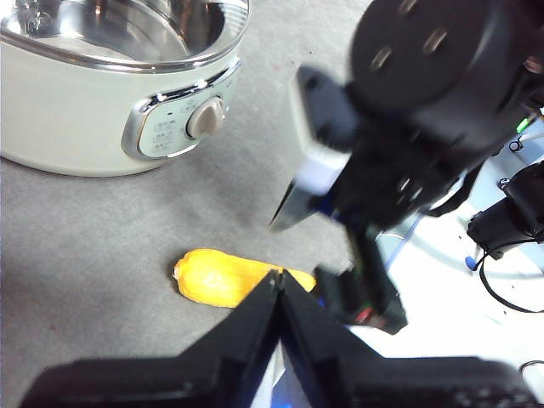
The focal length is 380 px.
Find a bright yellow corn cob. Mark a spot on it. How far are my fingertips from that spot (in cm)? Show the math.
Where the fingertips would meet: at (278, 282), depth ≈ 13.3 cm
Bright yellow corn cob: at (222, 279), depth ≈ 31.5 cm
Ahead = object depth − fingertip depth = 31.5 − 13.3 = 18.2 cm
Right of the fingertips ≈ -4.6 cm
Down from the fingertips ≈ 3.4 cm
Distance = √(ahead² + right² + down²) = √(18.2² + (-4.6)² + 3.4²) = 19.1 cm
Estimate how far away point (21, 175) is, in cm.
31.7
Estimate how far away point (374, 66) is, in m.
0.173
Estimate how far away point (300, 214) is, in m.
0.237
